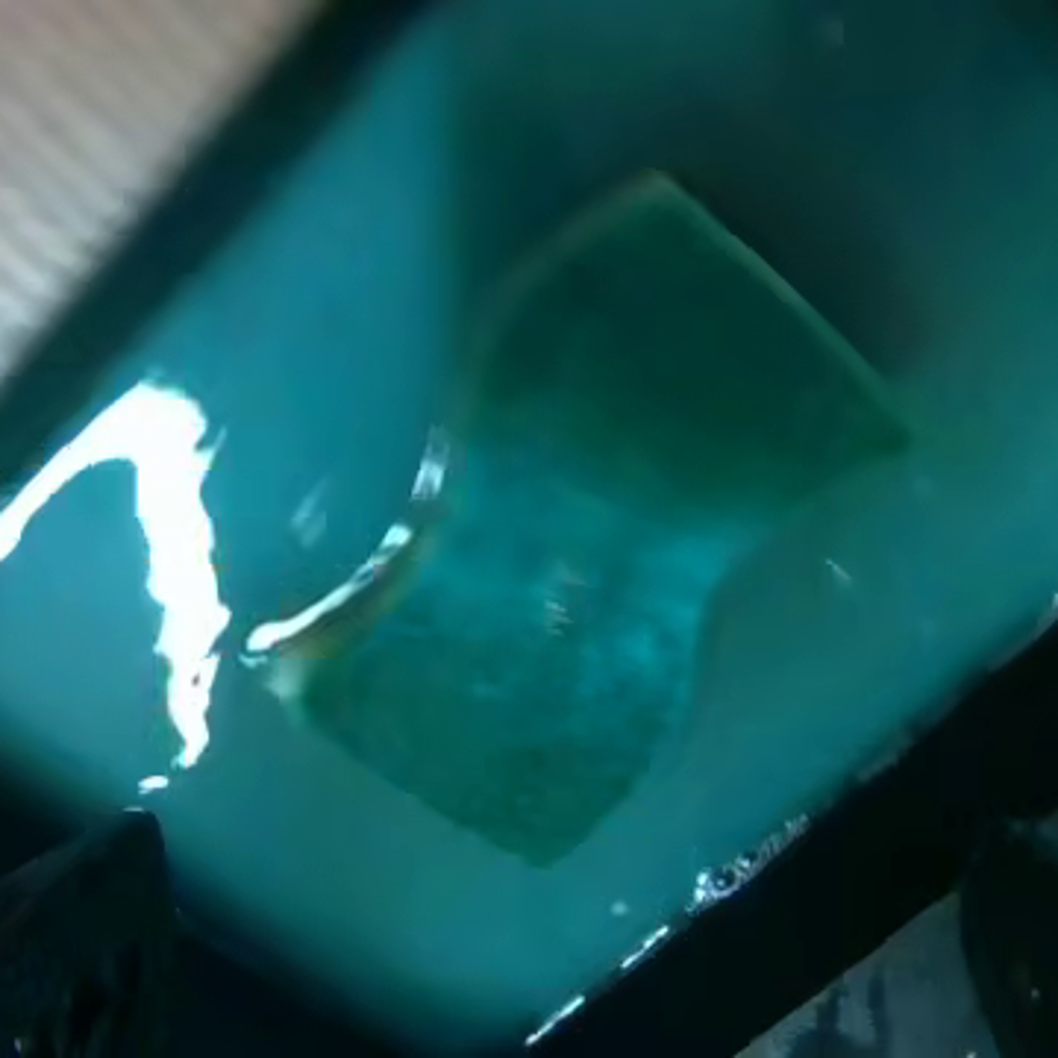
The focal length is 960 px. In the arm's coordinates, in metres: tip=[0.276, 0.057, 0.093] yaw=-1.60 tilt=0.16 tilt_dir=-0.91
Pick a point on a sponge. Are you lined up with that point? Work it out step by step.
Sponge: pixel (592, 556)
Going straight down, the gripper lands at: (506, 554)
Error right in the picture ≈ 0.015 m
Error up in the picture ≈ -0.001 m
Picture right, in the arm's axes = (cos(yaw), sin(yaw)) = (cos(-1.60), sin(-1.60)) = (-0.029, -1.000)
Picture up, in the arm's axes = (-sin(yaw), cos(yaw)) = (1.000, -0.029)
Move = error right × picture right + error up × picture up = 0.015 × (-0.029, -1.000) + (-0.001) × (1.000, -0.029) = (-0.001, -0.015) m
Goal = tip + move = (0.276, 0.057) + (-0.001, -0.015) = (0.275, 0.042) m
Distance to move = √((-0.001)² + (-0.015)²) = 0.015 m
Lined up (within 0.02 m)? 0.015 < 0.02, so yes
